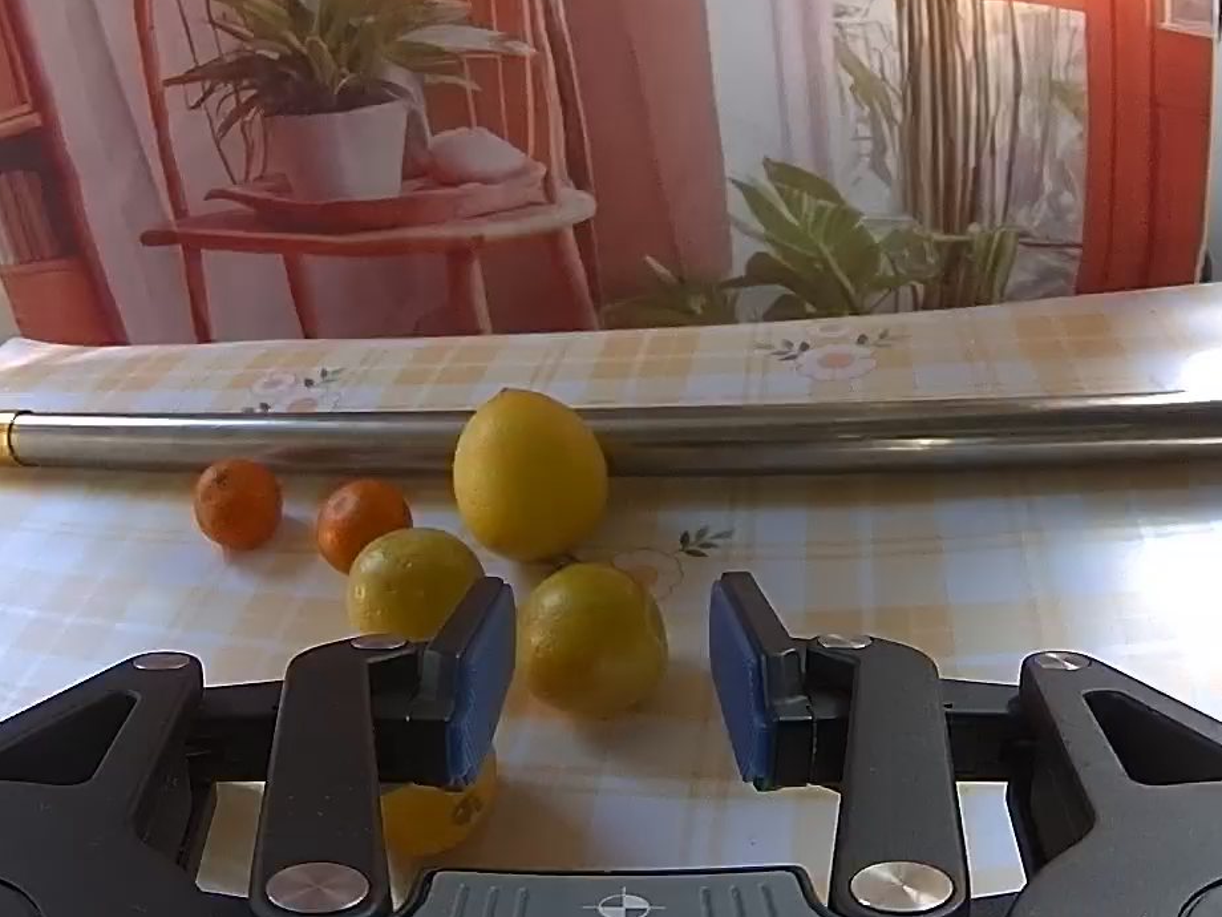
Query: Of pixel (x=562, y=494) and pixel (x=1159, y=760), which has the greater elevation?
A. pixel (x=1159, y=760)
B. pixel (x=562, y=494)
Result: A. pixel (x=1159, y=760)
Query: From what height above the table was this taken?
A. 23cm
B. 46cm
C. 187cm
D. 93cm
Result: A. 23cm
